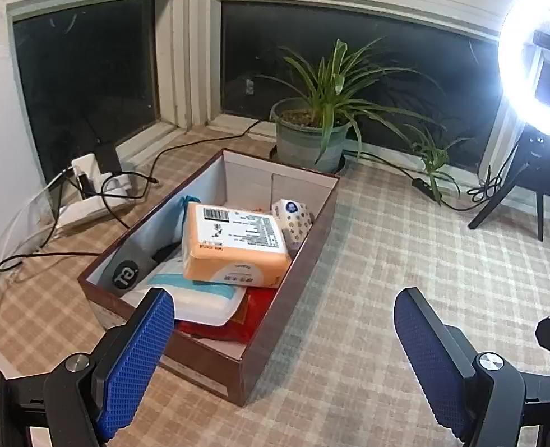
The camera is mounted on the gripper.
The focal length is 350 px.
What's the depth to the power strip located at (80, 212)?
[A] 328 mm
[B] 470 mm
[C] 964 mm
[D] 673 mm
B
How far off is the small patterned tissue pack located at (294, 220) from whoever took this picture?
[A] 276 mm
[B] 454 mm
B
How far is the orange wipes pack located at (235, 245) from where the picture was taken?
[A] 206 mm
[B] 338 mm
B
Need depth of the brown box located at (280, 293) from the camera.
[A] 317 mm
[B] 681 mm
A
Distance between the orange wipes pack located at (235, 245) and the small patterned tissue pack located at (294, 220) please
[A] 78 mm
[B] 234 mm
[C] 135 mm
C
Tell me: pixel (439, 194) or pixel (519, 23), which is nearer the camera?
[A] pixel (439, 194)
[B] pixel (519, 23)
B
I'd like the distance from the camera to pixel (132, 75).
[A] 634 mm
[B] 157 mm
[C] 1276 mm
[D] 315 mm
A
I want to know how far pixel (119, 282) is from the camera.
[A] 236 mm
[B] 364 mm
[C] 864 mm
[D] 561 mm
B
